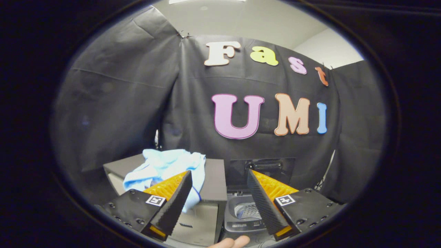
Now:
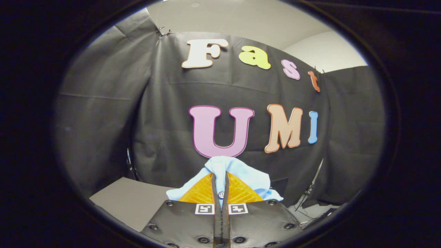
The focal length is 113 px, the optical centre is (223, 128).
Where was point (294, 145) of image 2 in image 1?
[303, 132]
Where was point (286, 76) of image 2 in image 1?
[293, 71]
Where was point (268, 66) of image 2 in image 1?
[276, 63]
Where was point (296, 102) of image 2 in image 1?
[303, 93]
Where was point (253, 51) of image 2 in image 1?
[262, 50]
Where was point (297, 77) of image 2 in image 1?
[304, 72]
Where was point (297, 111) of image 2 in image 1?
[304, 101]
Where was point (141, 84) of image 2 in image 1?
[172, 77]
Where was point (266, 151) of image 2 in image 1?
[275, 133]
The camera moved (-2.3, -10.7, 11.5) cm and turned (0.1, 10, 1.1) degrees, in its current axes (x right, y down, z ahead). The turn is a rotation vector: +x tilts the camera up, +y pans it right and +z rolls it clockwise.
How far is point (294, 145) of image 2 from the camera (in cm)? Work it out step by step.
Match in image 1: (303, 132)
Lens distortion: too large to triangulate
Estimated depth ≈ 63.1 cm
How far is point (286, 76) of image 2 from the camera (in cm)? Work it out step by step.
Match in image 1: (293, 71)
Lens distortion: too large to triangulate
Estimated depth ≈ 63.7 cm
